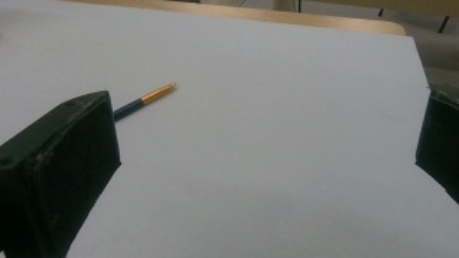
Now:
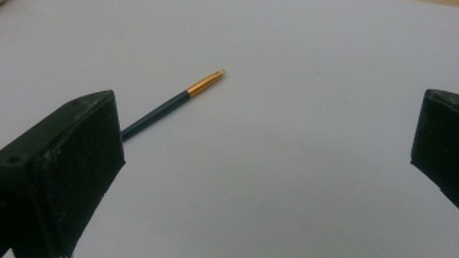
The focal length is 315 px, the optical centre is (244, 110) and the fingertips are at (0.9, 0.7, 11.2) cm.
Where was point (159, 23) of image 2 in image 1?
[125, 51]
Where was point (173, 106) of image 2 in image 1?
[127, 111]
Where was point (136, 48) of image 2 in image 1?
[102, 70]
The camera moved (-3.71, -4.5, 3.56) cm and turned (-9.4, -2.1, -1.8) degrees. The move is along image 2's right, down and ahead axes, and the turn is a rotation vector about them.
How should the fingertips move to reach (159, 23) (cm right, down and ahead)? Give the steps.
In image 1: (125, 51)
Lens distortion: small
Corrected for the turn = (125, 51) rotated by (9.4, 2.1, 1.8) degrees = (136, -7)
Parallax in y = -7 - 23 = -30 px
Pixels from centre = -7 - 110 = -117 px
Depth = (focal length · move down - pixels from centre · move ahead) / parallax = (315 · (-4.5) - (-117) · 3.56) / (-30) = (-1417.5 - (-416.52)) / (-30) = -1000.98 / (-30) = 33.4 cm
Right of the camera = (x - centre x) · depth / focal length = (159 - 244) · 33.4 / 315 = -9.0 cm
Down from the camera = (y - centre y) · depth / focal length = (23 - 110) · 33.4 / 315 = -9.2 cm
Offset = (right, down, depth) - fingertips = (-9.0, -9.2, 33.4) - (0.9, 0.7, 11.2) = (-9.9, -9.9, 22.2) cm
Between the fingers? no
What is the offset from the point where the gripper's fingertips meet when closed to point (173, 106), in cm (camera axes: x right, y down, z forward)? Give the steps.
In image 1: (127, 111)
Lens distortion: small
Corrected for the turn = (127, 111) rotated by (9.4, 2.1, 1.8) degrees = (139, 56)
Parallax in y = 56 - 106 = -50 px
Pixels from centre = 56 - 110 = -54 px
Depth = (focal length · move down - pixels from centre · move ahead) / parallax = (315 · (-4.5) - (-54) · 3.56) / (-50) = (-1417.5 - (-192.24)) / (-50) = -1225.26 / (-50) = 24.5 cm
Right of the camera = (x - centre x) · depth / focal length = (173 - 244) · 24.5 / 315 = -5.5 cm
Down from the camera = (y - centre y) · depth / focal length = (106 - 110) · 24.5 / 315 = -0.3 cm
Offset = (right, down, depth) - fingertips = (-5.5, -0.3, 24.5) - (0.9, 0.7, 11.2) = (-6.4, -1.0, 13.3) cm
Between the fingers? no
